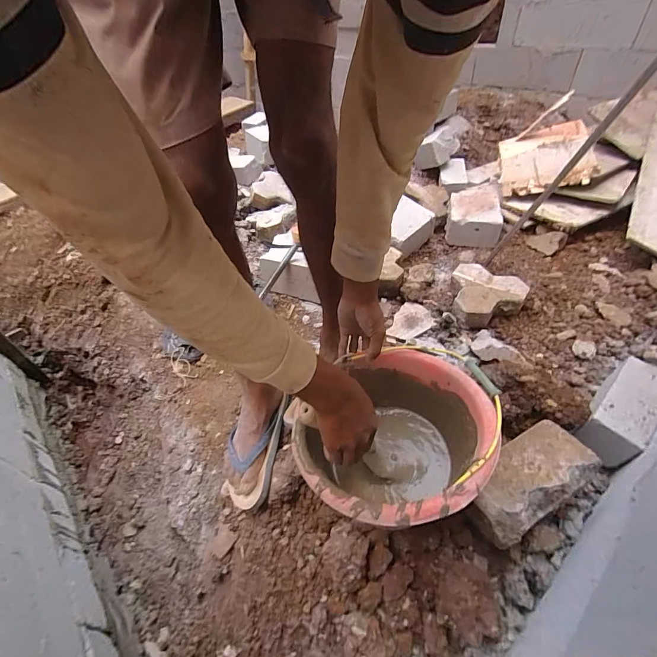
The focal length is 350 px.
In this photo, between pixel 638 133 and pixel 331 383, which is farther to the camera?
pixel 638 133

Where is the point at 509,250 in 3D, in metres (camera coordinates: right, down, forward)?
(0.601, -0.259, 1.159)

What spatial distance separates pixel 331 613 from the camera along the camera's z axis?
0.54 metres

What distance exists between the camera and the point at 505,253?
115.7cm

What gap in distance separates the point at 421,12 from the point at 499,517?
23.75 inches

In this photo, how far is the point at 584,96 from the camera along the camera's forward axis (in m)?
1.87

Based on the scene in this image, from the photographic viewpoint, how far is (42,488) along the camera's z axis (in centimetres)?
74.2

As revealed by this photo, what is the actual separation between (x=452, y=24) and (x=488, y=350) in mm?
711

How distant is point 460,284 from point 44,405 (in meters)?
1.28

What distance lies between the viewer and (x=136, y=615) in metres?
0.71

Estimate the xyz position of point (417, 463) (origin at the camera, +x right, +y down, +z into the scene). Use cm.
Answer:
(14.8, 22.6, 58.5)

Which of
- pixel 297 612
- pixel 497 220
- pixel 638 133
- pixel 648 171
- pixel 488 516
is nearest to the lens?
pixel 488 516

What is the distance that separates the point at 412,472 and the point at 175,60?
2.112ft

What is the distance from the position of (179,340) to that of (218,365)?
163 millimetres

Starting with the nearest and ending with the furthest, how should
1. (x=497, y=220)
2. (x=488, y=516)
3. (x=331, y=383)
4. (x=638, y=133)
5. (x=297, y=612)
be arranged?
(x=331, y=383), (x=488, y=516), (x=297, y=612), (x=497, y=220), (x=638, y=133)

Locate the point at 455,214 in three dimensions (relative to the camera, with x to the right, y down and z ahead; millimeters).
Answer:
(422, -379, 1160)

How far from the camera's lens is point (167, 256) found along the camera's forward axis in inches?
10.55

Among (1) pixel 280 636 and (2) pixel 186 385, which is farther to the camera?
(2) pixel 186 385

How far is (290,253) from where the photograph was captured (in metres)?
0.98

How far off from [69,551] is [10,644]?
276 millimetres

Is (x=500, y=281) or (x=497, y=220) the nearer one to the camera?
(x=500, y=281)

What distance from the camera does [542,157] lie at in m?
1.28

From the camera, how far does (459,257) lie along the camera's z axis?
1.15m
